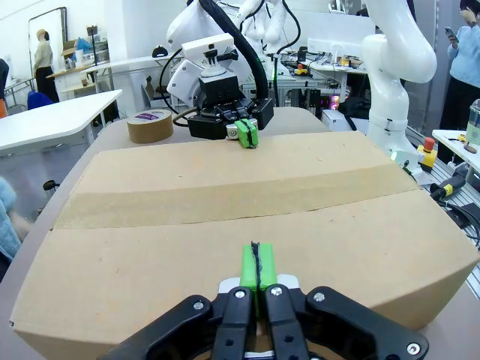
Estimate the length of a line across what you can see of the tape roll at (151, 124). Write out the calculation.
Physical size ≈ 10.5 cm
Edges: (128, 130), (173, 122)
Size in pixels = √((173 − 128)² + (130 − 122)²) = 46 px
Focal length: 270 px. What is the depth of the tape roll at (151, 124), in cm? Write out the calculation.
Distance from the camera = focal length × physical size ÷ size in pixels = 270 × 10.5 ÷ 46 = 61.6 cm
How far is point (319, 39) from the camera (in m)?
1.991
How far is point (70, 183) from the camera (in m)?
0.457
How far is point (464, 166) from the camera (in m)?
0.722
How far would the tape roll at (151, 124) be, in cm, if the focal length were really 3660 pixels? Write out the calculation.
Distance from the camera = focal length × physical size ÷ size in pixels = 3660 × 10.5 ÷ 46 = 835.4 cm
